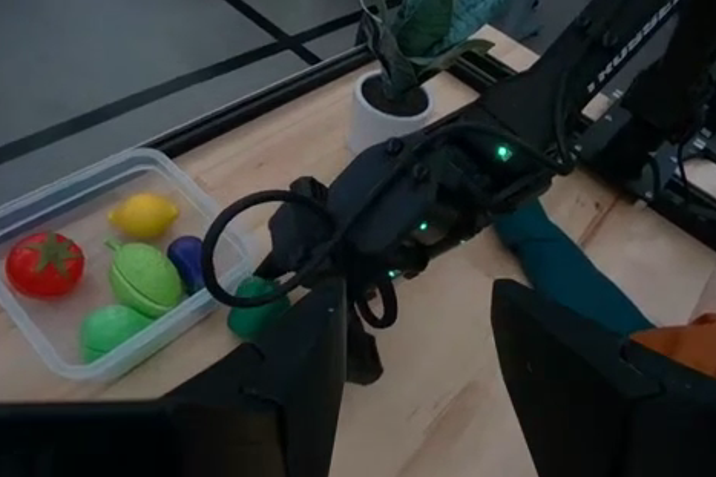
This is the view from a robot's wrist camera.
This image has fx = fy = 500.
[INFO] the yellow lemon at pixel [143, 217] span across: 0.047 m
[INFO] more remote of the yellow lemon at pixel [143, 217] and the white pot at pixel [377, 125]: the white pot
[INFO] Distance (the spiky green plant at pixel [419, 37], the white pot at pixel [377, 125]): 0.109 m
